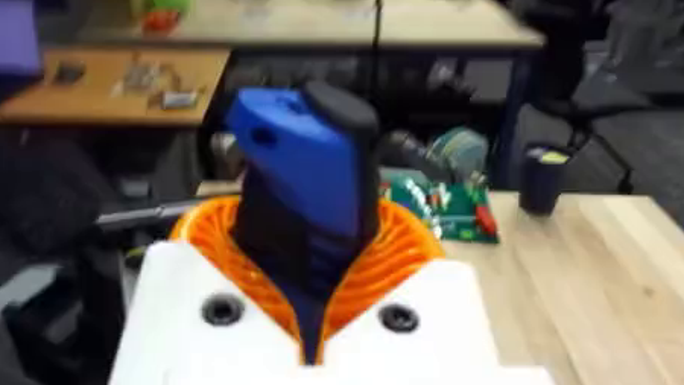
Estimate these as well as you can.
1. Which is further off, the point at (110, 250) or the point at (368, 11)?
The point at (368, 11)
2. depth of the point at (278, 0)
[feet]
Approx. 10.4 feet
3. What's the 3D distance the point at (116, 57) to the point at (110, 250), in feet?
Approx. 6.8 feet
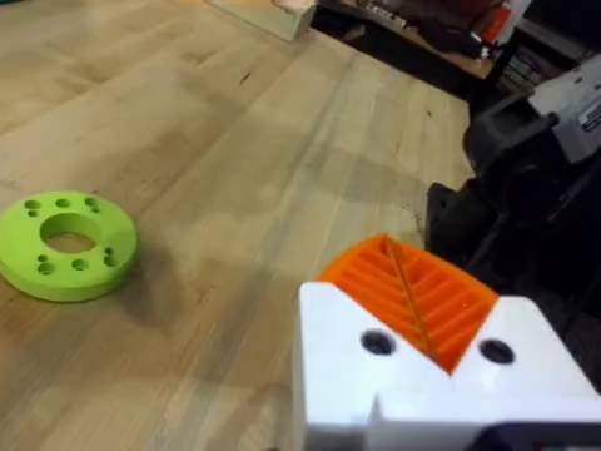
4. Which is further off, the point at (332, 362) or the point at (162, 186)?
The point at (162, 186)
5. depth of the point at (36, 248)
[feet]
Approx. 0.9 feet
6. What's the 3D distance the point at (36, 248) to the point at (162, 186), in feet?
Approx. 0.4 feet
